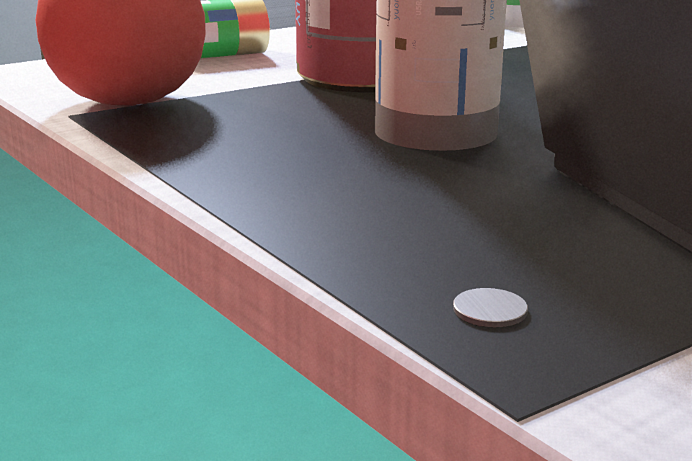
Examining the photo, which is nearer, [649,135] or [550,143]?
[649,135]

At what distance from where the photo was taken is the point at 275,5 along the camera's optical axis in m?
2.34

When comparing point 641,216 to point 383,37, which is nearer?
point 641,216

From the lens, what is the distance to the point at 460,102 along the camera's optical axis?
38.7 cm

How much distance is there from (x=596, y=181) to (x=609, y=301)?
0.278ft

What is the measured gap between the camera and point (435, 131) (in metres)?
0.39

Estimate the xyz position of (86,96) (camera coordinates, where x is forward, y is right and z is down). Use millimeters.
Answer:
(444, -122, -63)

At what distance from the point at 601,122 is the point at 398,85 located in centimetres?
9.9

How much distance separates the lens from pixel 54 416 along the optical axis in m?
1.56

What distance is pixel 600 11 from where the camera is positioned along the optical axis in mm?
293

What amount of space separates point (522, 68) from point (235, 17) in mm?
167

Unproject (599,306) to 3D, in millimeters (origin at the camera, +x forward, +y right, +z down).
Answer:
(263, 70, 21)

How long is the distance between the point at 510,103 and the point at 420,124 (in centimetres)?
9.0

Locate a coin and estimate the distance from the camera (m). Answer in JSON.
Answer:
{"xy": [490, 307], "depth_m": 0.257}

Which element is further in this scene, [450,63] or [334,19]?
[334,19]

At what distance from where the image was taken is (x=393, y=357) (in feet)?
0.79

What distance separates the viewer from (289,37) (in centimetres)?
62.0

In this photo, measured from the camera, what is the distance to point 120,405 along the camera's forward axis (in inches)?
62.76
